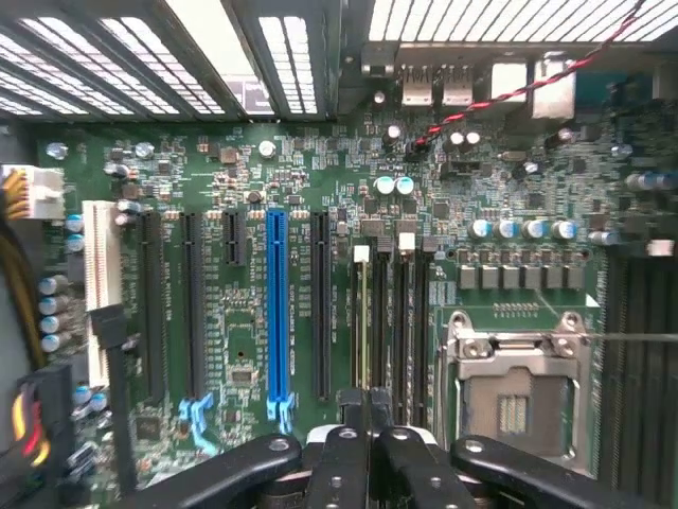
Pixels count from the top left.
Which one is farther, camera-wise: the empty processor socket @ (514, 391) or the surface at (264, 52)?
empty processor socket @ (514, 391)

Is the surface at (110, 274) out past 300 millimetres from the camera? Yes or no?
no

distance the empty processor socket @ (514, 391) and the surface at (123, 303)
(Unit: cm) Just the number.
19.6

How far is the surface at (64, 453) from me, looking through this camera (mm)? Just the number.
197

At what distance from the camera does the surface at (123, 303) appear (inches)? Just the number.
8.0

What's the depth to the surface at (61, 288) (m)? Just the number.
0.199

